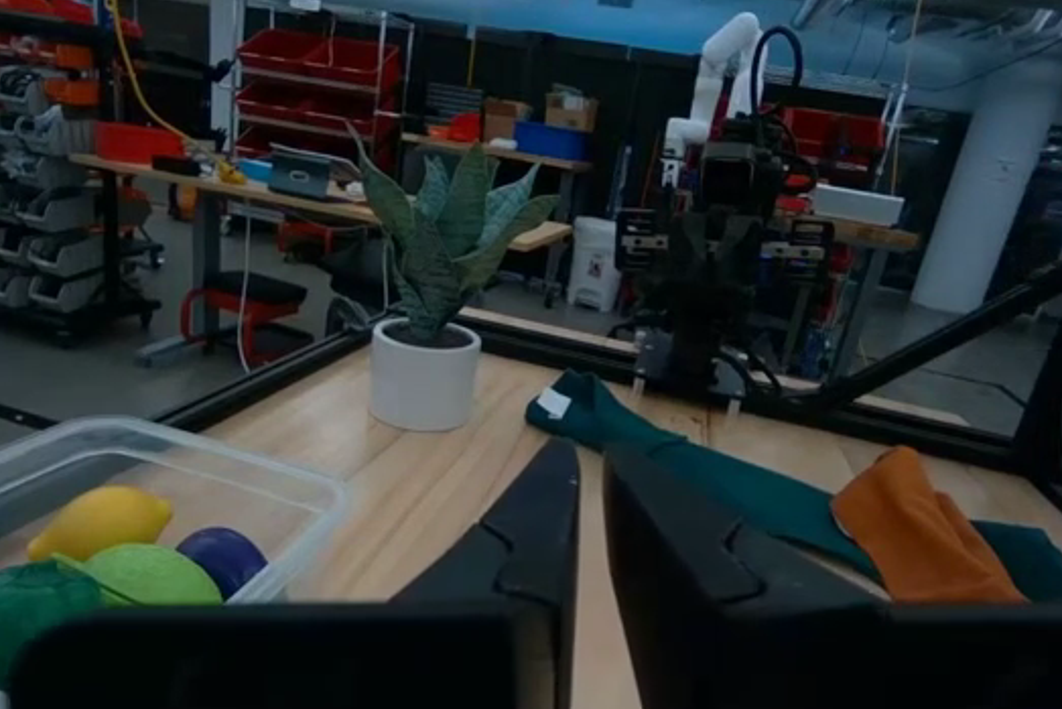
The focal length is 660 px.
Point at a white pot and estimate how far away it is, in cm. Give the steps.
Position in the image: (421, 376)
Edge pixels: (373, 371), (474, 382)
Span in pixels = sqrt((474 - 373)^2 + (382 - 371)^2) = 102 px
Physical span ≈ 8.9 cm
Distance = focal length * physical span / span in pixels = 660 * 8.9 / 102 = 57.6 cm
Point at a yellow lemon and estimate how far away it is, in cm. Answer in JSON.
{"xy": [114, 517], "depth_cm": 33.6}
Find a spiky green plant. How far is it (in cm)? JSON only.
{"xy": [453, 228], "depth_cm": 55.1}
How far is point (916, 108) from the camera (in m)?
4.893
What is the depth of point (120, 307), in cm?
311.2
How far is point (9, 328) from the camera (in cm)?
297.6
